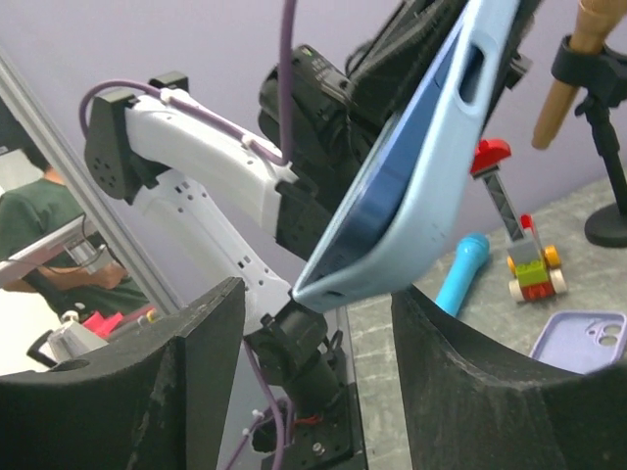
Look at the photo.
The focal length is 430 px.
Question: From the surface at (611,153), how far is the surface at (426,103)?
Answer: approximately 54.2 cm

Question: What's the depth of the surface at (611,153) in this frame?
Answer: approximately 50.5 cm

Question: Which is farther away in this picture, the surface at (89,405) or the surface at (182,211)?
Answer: the surface at (182,211)

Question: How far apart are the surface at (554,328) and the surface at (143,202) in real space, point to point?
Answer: approximately 46.0 cm

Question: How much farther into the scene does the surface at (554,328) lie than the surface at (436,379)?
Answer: approximately 36.5 cm

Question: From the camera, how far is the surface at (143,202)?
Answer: approximately 45.3 cm

